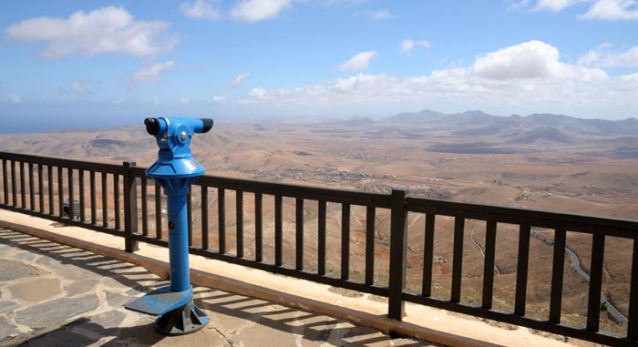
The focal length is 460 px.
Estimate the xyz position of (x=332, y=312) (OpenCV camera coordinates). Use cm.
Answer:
(11, 116, 385)

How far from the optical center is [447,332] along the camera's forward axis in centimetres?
352

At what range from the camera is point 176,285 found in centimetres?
349

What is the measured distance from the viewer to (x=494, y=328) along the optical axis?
3.74m

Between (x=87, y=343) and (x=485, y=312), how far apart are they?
2891 mm

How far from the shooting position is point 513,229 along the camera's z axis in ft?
93.0

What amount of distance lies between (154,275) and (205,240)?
65cm

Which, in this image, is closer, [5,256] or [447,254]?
[5,256]

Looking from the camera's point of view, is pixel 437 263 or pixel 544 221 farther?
pixel 437 263

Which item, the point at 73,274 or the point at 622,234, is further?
the point at 73,274

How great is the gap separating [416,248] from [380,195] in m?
22.2

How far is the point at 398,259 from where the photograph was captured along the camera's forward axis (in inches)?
142

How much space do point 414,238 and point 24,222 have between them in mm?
23884

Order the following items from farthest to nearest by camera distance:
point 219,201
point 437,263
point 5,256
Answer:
point 437,263
point 5,256
point 219,201

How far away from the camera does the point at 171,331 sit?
3434 mm

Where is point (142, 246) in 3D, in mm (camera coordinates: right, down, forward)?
(-2089, 864, 5461)

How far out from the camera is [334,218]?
36719 millimetres

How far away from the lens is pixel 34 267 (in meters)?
4.85

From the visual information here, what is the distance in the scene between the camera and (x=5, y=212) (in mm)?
7102

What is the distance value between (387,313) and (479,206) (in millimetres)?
1192

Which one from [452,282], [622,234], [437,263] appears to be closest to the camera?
[622,234]

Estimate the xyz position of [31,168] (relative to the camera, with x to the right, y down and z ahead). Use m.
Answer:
(-3.74, -0.07, 5.99)

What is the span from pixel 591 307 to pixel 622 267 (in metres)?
19.7
